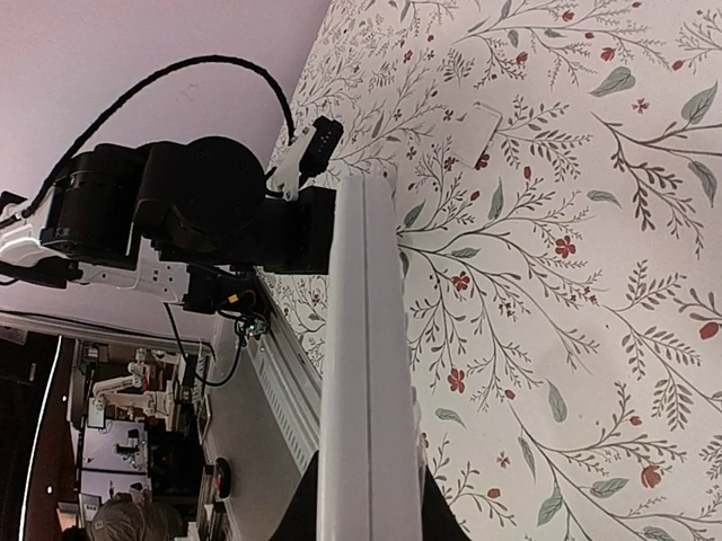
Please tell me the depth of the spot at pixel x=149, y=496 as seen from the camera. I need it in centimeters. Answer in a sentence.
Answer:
Its depth is about 265.6 centimetres.
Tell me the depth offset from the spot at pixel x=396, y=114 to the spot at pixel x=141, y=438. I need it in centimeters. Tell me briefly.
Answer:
Something like 292.2 centimetres.
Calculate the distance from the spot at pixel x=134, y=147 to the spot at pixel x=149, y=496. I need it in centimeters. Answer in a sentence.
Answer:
It comes to 335.5 centimetres.
